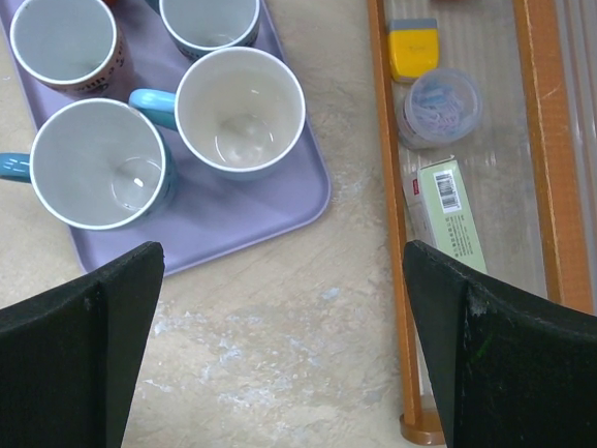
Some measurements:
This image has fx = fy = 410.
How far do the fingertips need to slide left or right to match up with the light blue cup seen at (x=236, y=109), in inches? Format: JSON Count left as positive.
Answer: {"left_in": 1.6}
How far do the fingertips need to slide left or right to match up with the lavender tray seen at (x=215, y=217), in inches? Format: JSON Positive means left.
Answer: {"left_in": 2.3}
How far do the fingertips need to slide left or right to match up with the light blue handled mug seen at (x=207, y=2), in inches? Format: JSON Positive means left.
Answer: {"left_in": 2.3}
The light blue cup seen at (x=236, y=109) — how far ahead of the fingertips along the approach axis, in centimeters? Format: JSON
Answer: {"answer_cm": 19.0}
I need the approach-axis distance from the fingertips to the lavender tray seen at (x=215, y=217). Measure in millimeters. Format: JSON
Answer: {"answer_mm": 131}
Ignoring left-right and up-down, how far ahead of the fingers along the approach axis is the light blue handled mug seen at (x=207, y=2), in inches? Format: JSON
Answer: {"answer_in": 9.1}
